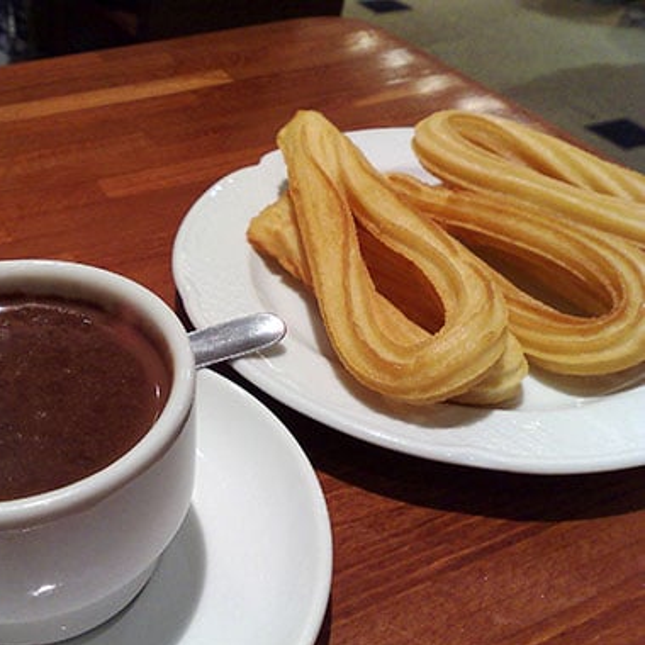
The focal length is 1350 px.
the golden brown pastry near (353, 289) grip opening	2.1 in.
depth reading for the metal spoon near (236, 338)	17.1 in.
the golden brown pastry near (353, 289) observed depth	18.5 in.
